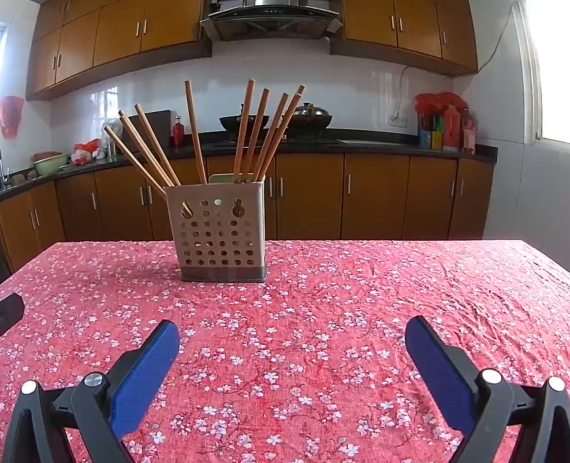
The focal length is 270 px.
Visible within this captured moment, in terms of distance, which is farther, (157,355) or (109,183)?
(109,183)

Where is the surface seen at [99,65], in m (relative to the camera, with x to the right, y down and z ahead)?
(-1.298, -1.176, 1.301)

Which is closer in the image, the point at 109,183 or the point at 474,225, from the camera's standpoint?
the point at 109,183

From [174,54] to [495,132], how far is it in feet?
7.715

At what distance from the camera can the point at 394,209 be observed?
1.584 meters

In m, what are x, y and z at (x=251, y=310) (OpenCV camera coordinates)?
(-0.041, 0.096, 0.320)

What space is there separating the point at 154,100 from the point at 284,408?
2.217 metres

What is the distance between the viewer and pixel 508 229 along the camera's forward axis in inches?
55.84

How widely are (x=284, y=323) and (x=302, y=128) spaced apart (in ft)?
4.982

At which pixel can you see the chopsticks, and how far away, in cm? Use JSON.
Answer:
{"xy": [242, 128], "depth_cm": 27.9}

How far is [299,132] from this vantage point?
5.367 ft

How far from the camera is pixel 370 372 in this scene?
0.221 meters

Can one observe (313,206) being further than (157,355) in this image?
Yes

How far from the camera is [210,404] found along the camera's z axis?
0.190m

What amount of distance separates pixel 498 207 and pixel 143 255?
2.082 metres

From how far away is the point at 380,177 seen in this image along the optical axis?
151.1 cm

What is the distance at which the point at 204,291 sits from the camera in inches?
14.26

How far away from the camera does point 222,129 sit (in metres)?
1.894
